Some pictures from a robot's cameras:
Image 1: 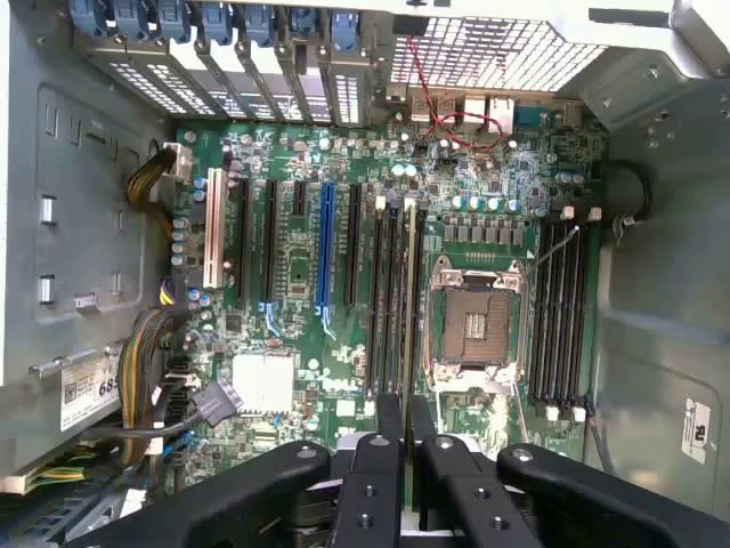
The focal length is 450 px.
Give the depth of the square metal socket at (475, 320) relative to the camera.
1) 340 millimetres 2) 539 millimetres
1
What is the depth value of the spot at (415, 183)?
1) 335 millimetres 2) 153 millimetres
1
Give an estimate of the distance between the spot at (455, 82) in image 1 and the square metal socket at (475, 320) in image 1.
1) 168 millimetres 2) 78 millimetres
1
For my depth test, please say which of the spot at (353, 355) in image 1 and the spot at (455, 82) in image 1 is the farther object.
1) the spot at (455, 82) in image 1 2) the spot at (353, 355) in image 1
2
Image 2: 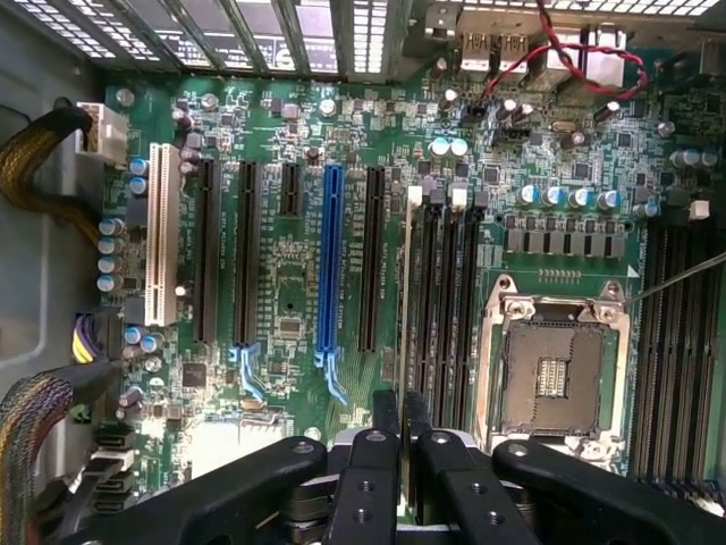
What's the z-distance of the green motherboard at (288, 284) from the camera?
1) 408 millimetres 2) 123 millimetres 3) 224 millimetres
3
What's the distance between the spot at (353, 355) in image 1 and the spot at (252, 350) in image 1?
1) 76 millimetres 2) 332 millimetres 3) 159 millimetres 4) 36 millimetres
1
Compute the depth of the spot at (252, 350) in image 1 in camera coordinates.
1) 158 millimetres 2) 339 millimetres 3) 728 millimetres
2
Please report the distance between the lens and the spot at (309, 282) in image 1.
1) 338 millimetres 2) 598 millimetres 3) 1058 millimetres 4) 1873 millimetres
1
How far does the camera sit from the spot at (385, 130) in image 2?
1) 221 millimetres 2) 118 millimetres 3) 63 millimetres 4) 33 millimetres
1
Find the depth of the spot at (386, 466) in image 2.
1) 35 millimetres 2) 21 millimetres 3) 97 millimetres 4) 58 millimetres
3
